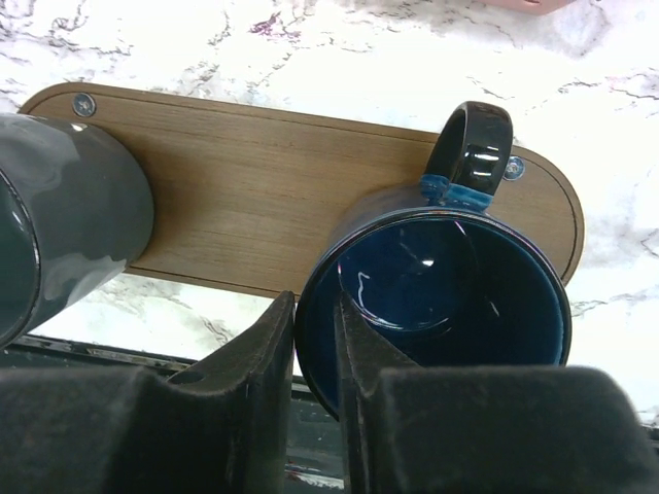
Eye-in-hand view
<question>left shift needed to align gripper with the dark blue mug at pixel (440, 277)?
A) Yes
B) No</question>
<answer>B</answer>
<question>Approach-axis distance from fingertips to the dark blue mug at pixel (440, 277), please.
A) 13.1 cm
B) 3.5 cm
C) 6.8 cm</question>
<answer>B</answer>
